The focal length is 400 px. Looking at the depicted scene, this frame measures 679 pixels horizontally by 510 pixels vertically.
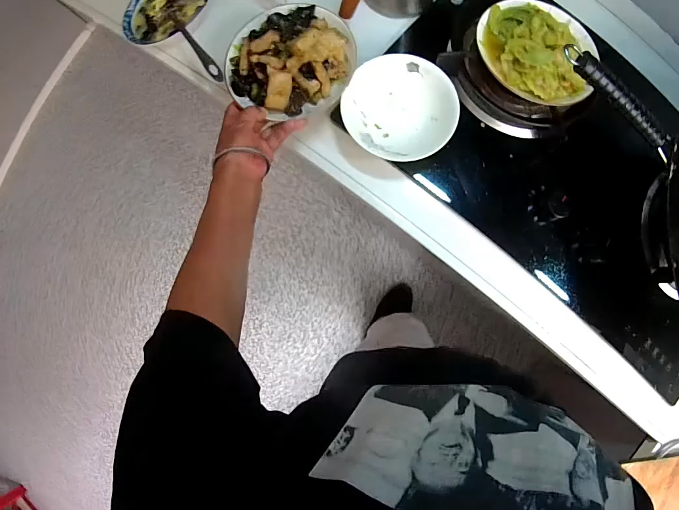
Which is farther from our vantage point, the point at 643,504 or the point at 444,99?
the point at 444,99

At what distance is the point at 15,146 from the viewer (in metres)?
1.522

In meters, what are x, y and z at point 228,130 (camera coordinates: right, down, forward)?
(-0.134, -0.148, 0.453)

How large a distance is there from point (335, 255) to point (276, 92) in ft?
3.063

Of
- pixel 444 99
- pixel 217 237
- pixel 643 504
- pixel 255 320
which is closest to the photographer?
pixel 643 504

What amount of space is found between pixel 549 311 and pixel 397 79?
0.391m

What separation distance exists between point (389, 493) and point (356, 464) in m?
0.026

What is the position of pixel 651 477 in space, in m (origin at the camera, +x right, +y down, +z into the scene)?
(0.536, 0.383, 0.457)

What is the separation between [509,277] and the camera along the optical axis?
0.524 meters

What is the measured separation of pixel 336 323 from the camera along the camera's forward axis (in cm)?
136.3

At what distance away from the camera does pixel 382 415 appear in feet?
0.854

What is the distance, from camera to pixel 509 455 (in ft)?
0.740

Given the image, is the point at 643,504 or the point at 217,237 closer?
the point at 643,504

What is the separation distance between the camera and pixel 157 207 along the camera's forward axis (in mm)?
1417

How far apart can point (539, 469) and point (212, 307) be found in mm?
312

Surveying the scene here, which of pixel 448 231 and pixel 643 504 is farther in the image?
pixel 448 231

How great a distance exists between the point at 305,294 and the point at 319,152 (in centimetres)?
86.5

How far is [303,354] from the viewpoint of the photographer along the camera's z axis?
137.1cm

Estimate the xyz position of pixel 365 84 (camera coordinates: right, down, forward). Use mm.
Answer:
(33, -233, 515)

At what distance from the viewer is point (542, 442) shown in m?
0.233

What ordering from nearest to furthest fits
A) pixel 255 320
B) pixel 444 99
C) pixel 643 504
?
pixel 643 504 < pixel 444 99 < pixel 255 320

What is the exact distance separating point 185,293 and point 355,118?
1.005ft

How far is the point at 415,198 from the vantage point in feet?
1.795
